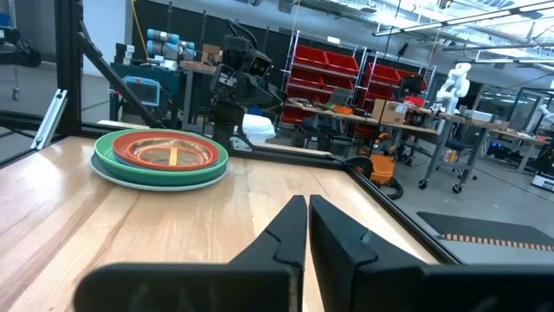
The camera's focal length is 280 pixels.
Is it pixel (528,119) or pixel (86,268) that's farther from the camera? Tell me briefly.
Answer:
Pixel (528,119), by depth.
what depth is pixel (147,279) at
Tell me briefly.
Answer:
Roughly 0.04 m from the viewpoint.
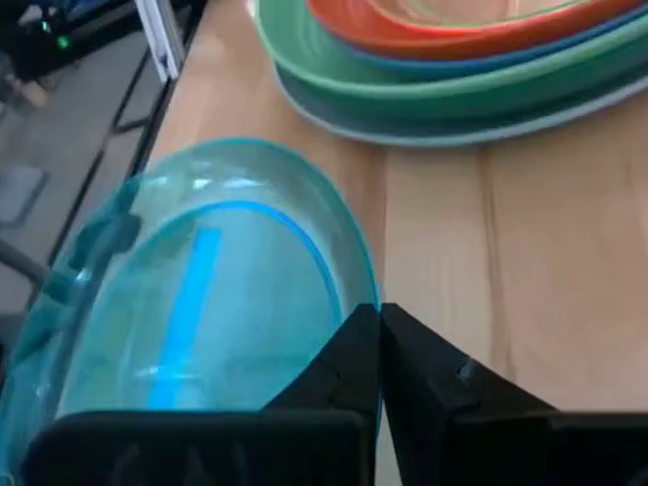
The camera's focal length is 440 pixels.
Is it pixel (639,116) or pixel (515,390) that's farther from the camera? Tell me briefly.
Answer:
Pixel (639,116), by depth.
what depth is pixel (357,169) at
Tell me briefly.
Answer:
Roughly 0.21 m from the viewpoint.
